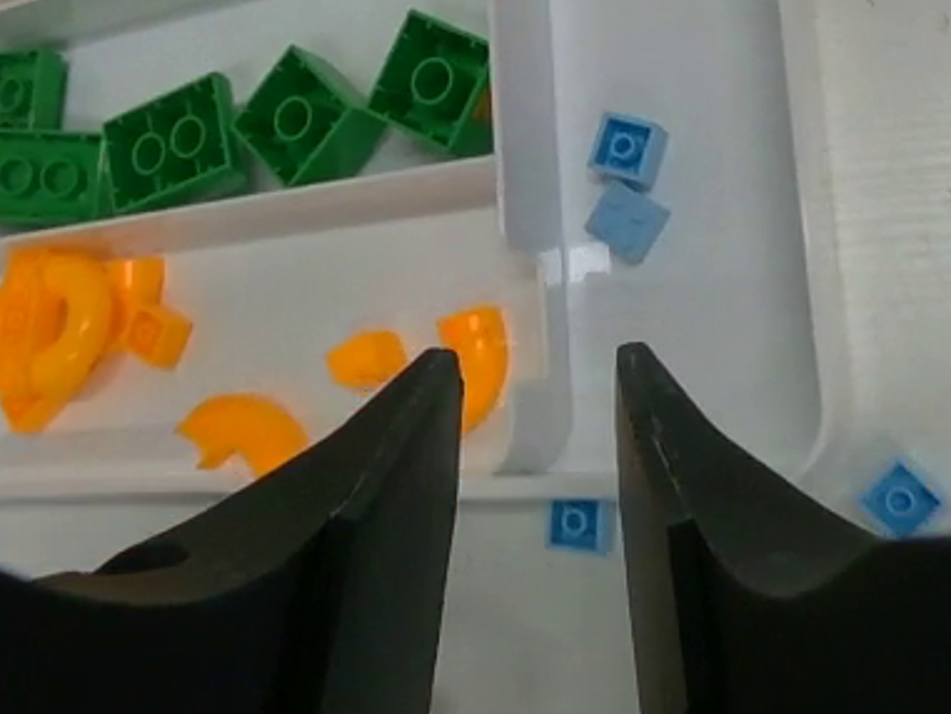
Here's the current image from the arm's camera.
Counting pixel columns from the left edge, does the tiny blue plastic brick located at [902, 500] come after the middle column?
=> Yes
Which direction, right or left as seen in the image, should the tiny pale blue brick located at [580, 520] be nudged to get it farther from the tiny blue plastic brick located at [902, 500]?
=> Left
